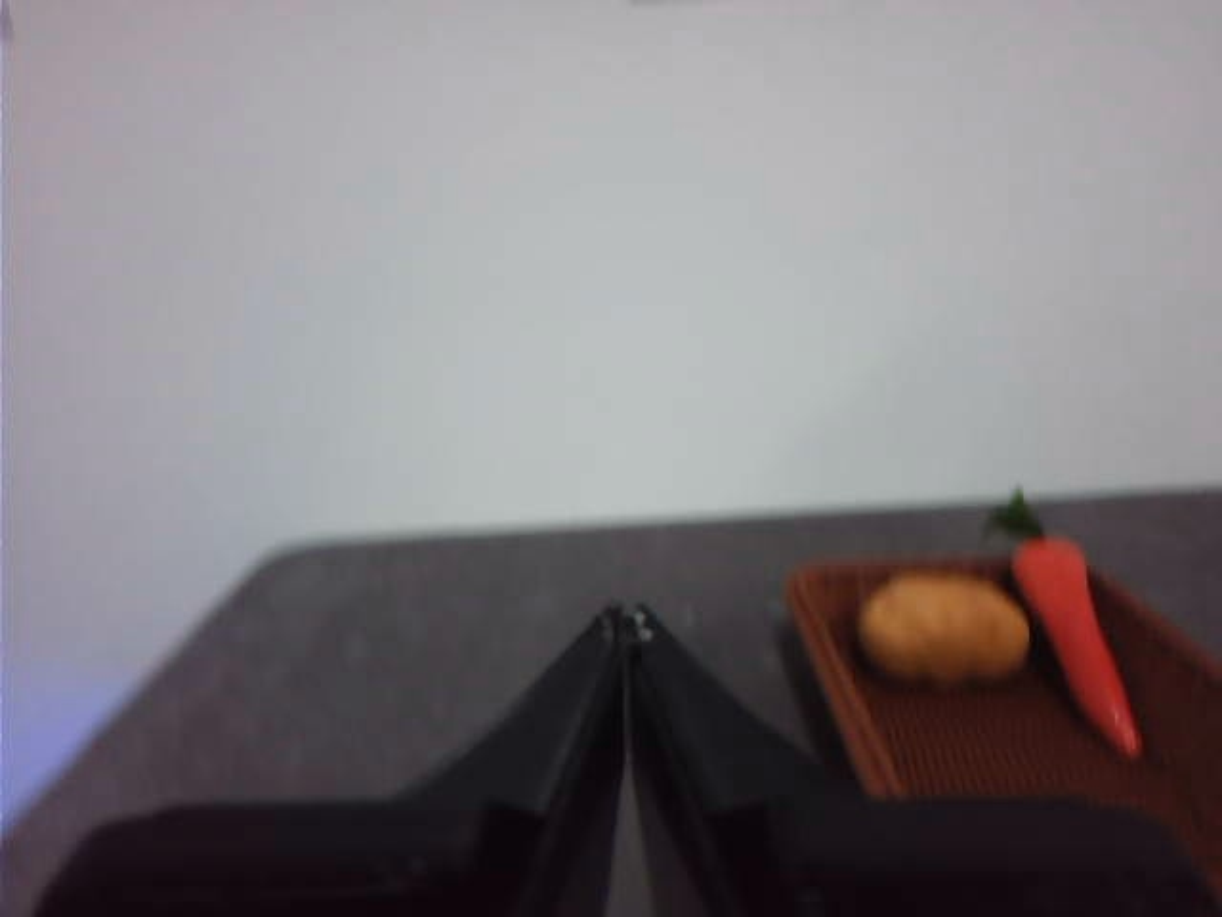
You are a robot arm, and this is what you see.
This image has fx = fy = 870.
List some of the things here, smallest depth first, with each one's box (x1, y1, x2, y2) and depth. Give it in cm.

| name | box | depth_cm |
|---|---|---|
| brown tray | [789, 558, 1222, 888] | 46.6 |
| red chili pepper | [991, 491, 1142, 758] | 51.3 |

